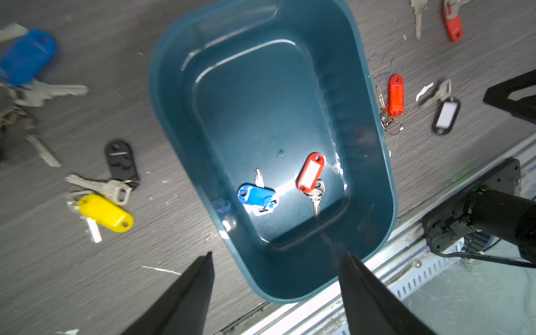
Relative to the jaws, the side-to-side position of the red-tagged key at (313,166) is 5.0 centimeters right.
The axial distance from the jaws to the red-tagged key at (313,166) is 13.7 centimeters.
